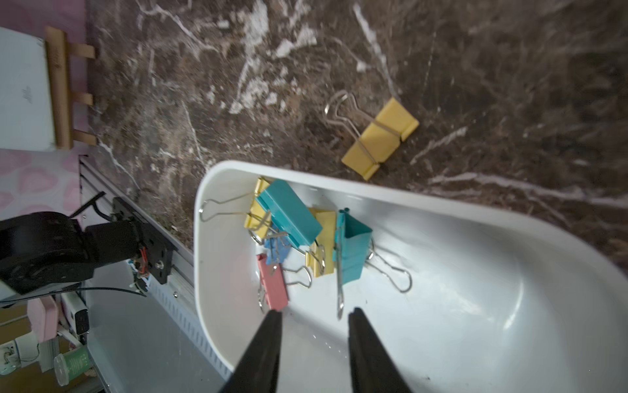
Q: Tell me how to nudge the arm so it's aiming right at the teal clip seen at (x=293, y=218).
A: left by 0.6 inches; up by 0.1 inches
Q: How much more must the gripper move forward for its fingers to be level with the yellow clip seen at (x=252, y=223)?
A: 4.7 inches
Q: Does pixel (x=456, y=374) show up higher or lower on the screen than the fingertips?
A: lower
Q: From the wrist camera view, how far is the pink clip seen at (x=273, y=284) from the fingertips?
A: 5.2 inches
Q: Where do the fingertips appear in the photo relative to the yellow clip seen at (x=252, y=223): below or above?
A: below
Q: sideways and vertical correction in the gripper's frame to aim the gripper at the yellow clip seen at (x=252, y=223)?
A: left by 2.3 inches; down by 1.1 inches
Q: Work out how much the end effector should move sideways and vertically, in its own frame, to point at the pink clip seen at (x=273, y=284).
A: left by 1.5 inches; down by 3.2 inches
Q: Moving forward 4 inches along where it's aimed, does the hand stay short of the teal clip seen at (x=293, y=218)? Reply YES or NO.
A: NO
